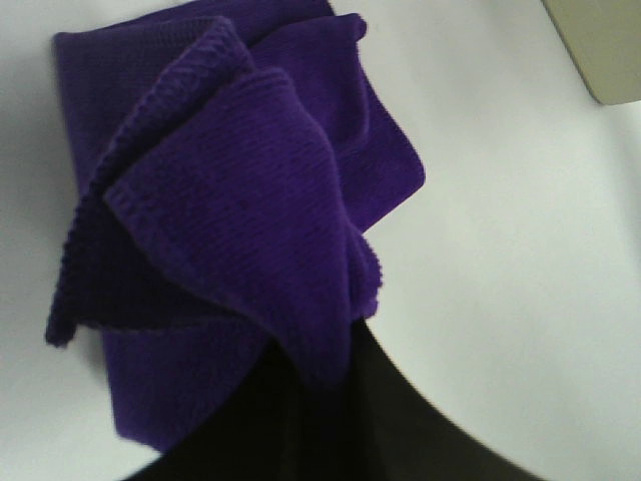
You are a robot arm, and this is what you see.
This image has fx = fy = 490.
distance from camera to the spot at pixel column 496, row 206? Answer: 35.5cm
Please verify whether the lens is less than 100cm from the spot at pixel column 528, row 67. Answer: yes
nearer the camera? the spot at pixel column 625, row 377 or the spot at pixel column 39, row 28 Answer: the spot at pixel column 39, row 28
How far is it from the spot at pixel column 496, row 206 over to the spot at pixel column 282, row 394? Answer: 30.6cm
